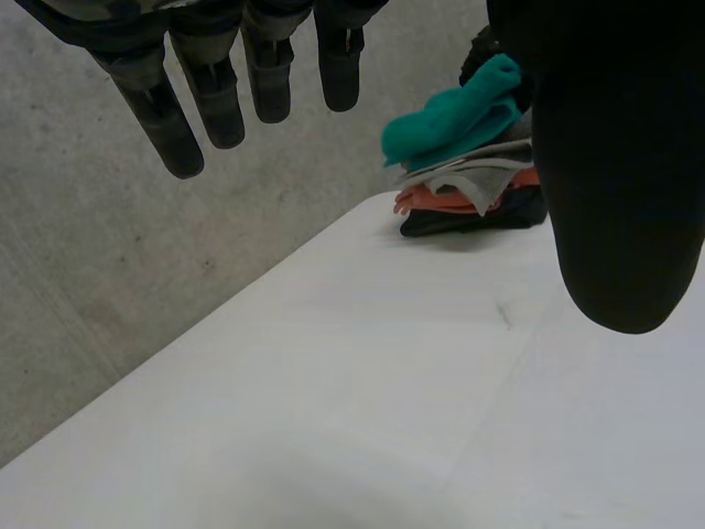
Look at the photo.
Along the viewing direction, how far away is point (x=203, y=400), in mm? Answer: Around 494 millimetres.
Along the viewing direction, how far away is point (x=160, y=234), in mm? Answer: Around 687 millimetres.
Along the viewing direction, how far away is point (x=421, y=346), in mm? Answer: Around 428 millimetres.
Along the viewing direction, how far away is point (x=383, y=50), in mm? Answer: Around 1055 millimetres.
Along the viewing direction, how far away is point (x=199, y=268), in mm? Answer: Around 736 millimetres.
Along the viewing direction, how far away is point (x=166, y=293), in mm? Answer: Around 696 millimetres.
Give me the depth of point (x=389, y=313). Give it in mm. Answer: 506 millimetres, roughly.
